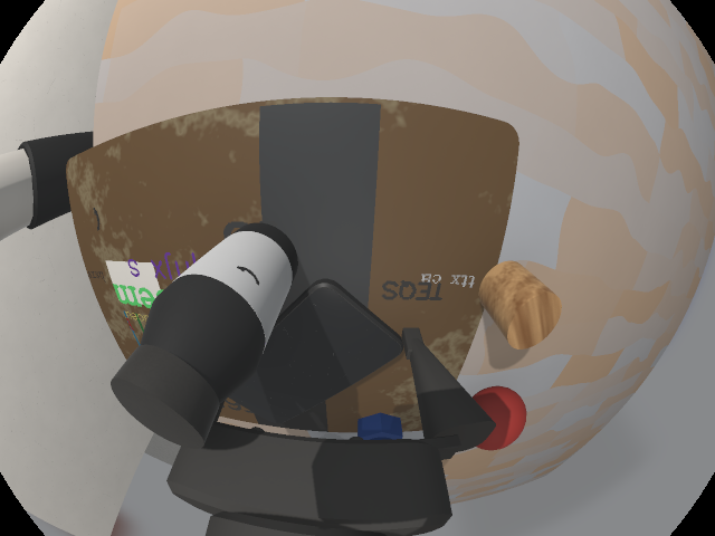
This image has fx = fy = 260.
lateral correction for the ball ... Right.
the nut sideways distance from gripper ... Right 3.7 centimetres.
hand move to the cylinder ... Right 9.7 centimetres, up 3.8 centimetres, back 3.3 centimetres.
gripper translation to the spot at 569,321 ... Right 19.6 centimetres, down 1.0 centimetres, forward 0.5 centimetres.
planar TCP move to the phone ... Left 0.8 centimetres, down 1.5 centimetres.
